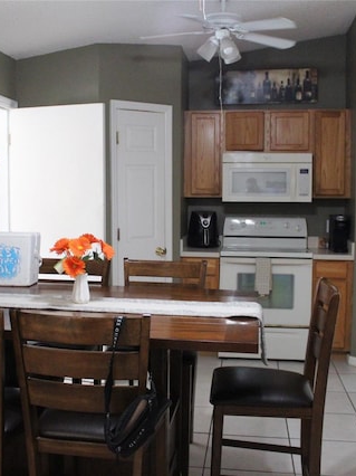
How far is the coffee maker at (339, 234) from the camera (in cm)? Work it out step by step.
Edge pixels: (339, 214), (339, 253)
Real size ≈ 31.3 cm
Size in the image = 253 - 214 = 39 px
Focal length ≈ 610 px
Distance from the camera = focal length · real size / size in the image = 610 · 31.3 / 39 = 489.6 cm
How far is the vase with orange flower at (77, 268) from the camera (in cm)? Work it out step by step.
Edge pixels: (105, 241), (73, 300)
Real size ≈ 29.5 cm
Size in the image = √((105 - 73)² + (300 - 241)²) = 67 px
Distance from the camera = focal length · real size / size in the image = 610 · 29.5 / 67 = 268.6 cm
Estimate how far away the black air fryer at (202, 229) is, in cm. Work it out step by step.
Edge pixels: (201, 210), (201, 248)
Real size ≈ 33.0 cm
Size in the image = 248 - 210 = 38 px
Distance from the camera = focal length · real size / size in the image = 610 · 33.0 / 38 = 529.7 cm
